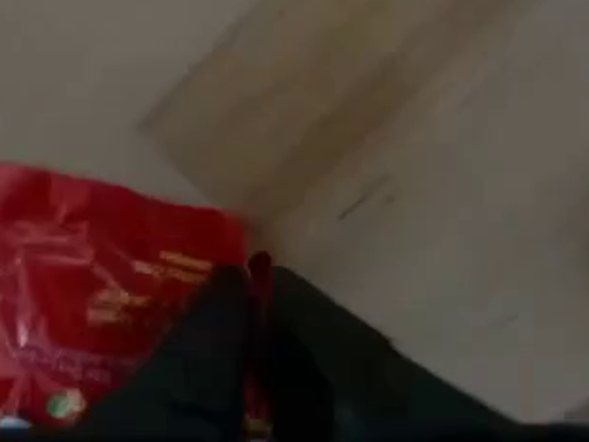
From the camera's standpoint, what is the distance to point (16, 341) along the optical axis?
9.3cm

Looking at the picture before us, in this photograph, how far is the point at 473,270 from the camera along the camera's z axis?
0.354ft

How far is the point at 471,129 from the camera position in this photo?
99 mm

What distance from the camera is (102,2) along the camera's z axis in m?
0.087

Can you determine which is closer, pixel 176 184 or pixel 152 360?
pixel 152 360

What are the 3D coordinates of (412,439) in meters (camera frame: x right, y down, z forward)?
(0.008, 0.016, 0.049)

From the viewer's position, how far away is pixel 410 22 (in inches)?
3.62

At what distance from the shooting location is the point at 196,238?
98 millimetres

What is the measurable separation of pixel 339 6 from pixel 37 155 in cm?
5.2

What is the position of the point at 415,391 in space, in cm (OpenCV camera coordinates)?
(1.2, 1.7, 6.7)

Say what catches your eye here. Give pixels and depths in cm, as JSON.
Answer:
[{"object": "packs", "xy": [88, 297], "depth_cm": 9.4}]

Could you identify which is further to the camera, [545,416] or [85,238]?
[545,416]

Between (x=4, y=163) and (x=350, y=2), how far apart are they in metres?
0.059

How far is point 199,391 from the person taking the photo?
64 millimetres

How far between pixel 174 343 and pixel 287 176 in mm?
36

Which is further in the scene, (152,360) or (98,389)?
(98,389)

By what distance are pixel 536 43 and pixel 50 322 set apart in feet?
0.274

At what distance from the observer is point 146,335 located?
9.6cm
